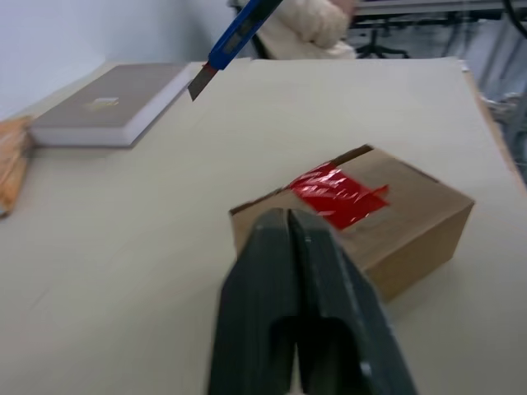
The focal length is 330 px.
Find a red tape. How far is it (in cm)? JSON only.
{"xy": [342, 201], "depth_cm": 22.5}
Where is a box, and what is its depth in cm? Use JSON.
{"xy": [410, 236], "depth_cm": 19.4}
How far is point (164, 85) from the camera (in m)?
0.554
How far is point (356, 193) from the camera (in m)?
0.229
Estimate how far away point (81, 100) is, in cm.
55.2
